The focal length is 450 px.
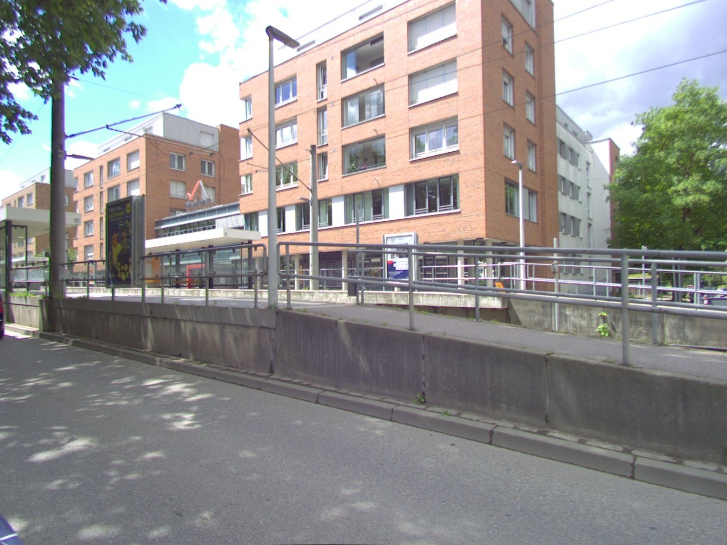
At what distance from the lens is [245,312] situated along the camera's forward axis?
6.47 metres

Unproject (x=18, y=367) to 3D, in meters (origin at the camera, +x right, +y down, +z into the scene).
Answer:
(-6.06, 1.62, 7.55)

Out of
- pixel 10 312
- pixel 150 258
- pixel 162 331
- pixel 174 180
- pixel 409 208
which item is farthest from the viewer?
pixel 174 180

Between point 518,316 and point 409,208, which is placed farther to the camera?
point 409,208

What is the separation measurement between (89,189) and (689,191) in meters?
55.3

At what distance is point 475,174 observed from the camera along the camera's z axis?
2162cm

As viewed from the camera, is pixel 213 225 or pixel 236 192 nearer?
pixel 213 225

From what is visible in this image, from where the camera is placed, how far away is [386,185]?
2475 cm

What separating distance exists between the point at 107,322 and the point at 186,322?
320cm

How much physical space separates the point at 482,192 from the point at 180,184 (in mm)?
33680

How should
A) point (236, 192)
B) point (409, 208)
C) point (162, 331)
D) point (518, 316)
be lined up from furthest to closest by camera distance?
1. point (236, 192)
2. point (409, 208)
3. point (518, 316)
4. point (162, 331)

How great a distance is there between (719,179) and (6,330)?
33.5 meters

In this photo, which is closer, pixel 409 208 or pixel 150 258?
pixel 150 258

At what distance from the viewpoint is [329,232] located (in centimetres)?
2729

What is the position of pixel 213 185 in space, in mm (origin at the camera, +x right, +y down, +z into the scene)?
(-16147, -9042, 47644)

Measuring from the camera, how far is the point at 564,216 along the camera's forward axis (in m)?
36.7

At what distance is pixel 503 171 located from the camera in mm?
23352

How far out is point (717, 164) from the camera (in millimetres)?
25989

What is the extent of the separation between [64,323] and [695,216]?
32.2 meters

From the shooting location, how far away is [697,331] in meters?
10.5

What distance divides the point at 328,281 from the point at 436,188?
69.3 ft

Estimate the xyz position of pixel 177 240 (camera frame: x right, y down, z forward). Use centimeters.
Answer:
(-987, -162, 2339)

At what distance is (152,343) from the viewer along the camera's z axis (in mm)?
8112
